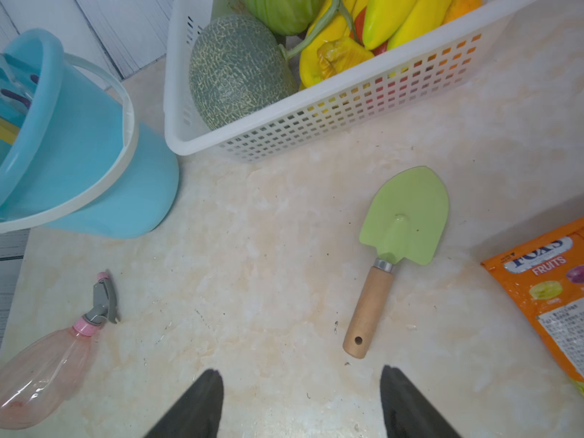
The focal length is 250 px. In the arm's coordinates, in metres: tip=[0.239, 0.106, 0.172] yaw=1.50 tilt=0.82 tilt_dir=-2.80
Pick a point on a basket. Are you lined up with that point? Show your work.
Basket: at (415, 72)
Where the gripper would land if lowered straight down: (364, 333)
Gap right in the picture ≈ 0.063 m
Gap up in the picture ≈ 0.204 m
Picture right, in the arm's axes = (cos(yaw), sin(yaw)) = (cos(1.50), sin(1.50)) = (0.071, 0.997)
Picture up, in the arm's axes = (-sin(yaw), cos(yaw)) = (-0.997, 0.071)
Move = gap right · picture right + gap up · picture up = 0.063 · (0.071, 0.997) + 0.204 · (-0.997, 0.071) = (-0.199, 0.077) m
Goal = tip + move = (0.239, 0.106) + (-0.199, 0.077) = (0.040, 0.183) m
Distance to move = √((-0.199)² + 0.077²) = 0.213 m
Lined up (within 0.02 m)? 0.213 ≥ 0.02, so no
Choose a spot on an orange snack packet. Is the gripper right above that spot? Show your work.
Orange snack packet: at (578, 279)
Where the gripper would land if lowered straight down: (364, 333)
Gap right in the picture ≈ 0.149 m
Gap up in the picture ≈ 0.042 m
Picture right, in the arm's axes = (cos(yaw), sin(yaw)) = (cos(1.50), sin(1.50)) = (0.071, 0.997)
Picture up, in the arm's axes = (-sin(yaw), cos(yaw)) = (-0.997, 0.071)
Move = gap right · picture right + gap up · picture up = 0.149 · (0.071, 0.997) + 0.042 · (-0.997, 0.071) = (-0.031, 0.152) m
Goal = tip + move = (0.239, 0.106) + (-0.031, 0.152) = (0.208, 0.258) m
Distance to move = √((-0.031)² + 0.152²) = 0.155 m
Lined up (within 0.02 m)? 0.155 ≥ 0.02, so no
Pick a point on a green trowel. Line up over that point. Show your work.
Green trowel: at (407, 213)
Where the gripper would land if lowered straight down: (364, 333)
Gap right in the picture ≈ 0.046 m
Gap up in the picture ≈ 0.103 m
Picture right, in the arm's axes = (cos(yaw), sin(yaw)) = (cos(1.50), sin(1.50)) = (0.071, 0.997)
Picture up, in the arm's axes = (-sin(yaw), cos(yaw)) = (-0.997, 0.071)
Move = gap right · picture right + gap up · picture up = 0.046 · (0.071, 0.997) + 0.103 · (-0.997, 0.071) = (-0.099, 0.053) m
Goal = tip + move = (0.239, 0.106) + (-0.099, 0.053) = (0.140, 0.159) m
Distance to move = √((-0.099)² + 0.053²) = 0.112 m
Lined up before moving (within 0.02 m)? 0.112 ≥ 0.02, so no
